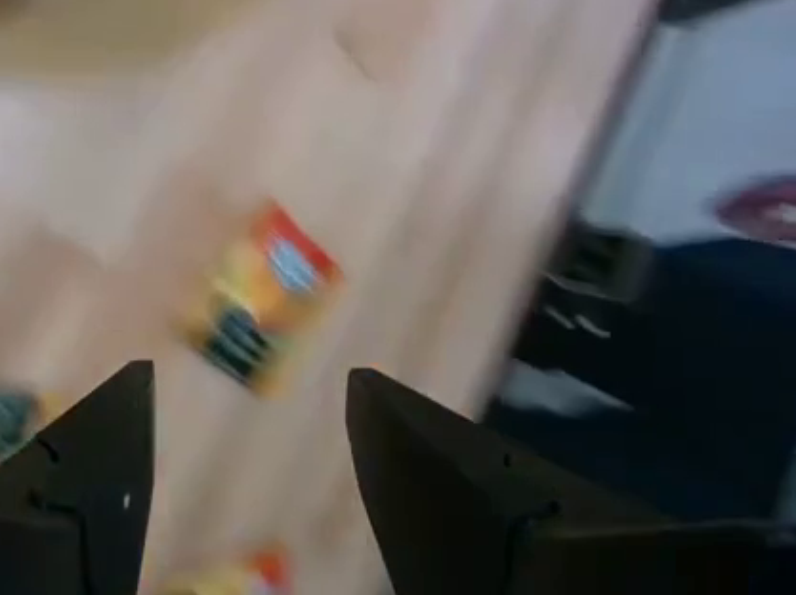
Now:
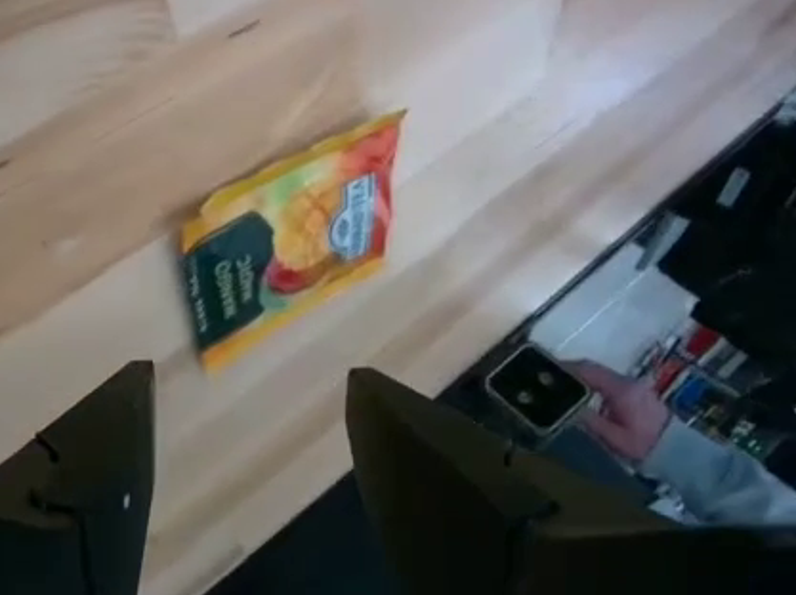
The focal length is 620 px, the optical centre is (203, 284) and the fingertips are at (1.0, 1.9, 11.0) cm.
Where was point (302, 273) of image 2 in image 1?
[284, 315]
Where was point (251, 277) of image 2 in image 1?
[249, 336]
